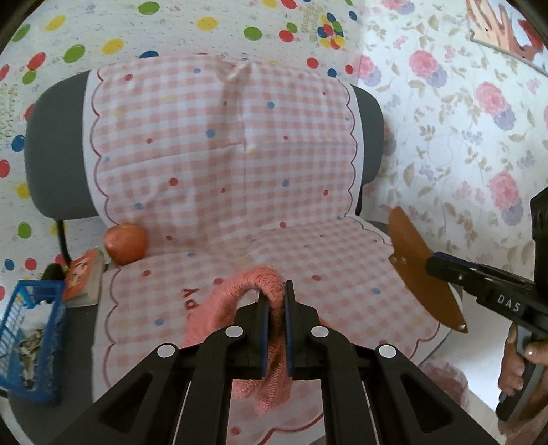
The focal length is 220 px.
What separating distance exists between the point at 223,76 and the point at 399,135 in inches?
23.96

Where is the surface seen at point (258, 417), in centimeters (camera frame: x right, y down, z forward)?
(-1.4, 17.7, 14.1)

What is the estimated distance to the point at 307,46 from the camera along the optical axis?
490 millimetres

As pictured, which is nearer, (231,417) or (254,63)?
(231,417)

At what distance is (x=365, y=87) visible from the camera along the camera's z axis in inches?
26.30

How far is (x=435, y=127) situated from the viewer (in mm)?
507

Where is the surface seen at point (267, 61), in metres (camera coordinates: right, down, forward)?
(-0.016, -0.420, 0.459)

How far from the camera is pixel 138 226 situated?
34.3 centimetres

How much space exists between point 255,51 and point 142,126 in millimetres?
349

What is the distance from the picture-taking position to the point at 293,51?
0.479m

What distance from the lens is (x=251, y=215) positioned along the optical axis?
17.64 inches

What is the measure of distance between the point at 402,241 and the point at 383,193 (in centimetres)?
62.4

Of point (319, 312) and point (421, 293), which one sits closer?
point (421, 293)

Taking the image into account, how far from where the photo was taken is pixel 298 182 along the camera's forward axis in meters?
0.460

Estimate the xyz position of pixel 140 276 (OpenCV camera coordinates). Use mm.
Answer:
(-212, 83, 295)

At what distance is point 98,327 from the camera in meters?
0.194

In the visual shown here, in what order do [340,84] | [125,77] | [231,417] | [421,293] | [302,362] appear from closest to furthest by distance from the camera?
[302,362] < [231,417] < [421,293] < [125,77] < [340,84]

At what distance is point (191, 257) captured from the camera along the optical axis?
345 millimetres

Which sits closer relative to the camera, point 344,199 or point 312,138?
point 312,138

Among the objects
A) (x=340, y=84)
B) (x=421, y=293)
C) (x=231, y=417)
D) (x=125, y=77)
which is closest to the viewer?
(x=231, y=417)

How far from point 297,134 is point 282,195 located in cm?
13.2

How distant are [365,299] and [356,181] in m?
0.324

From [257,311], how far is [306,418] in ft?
0.541
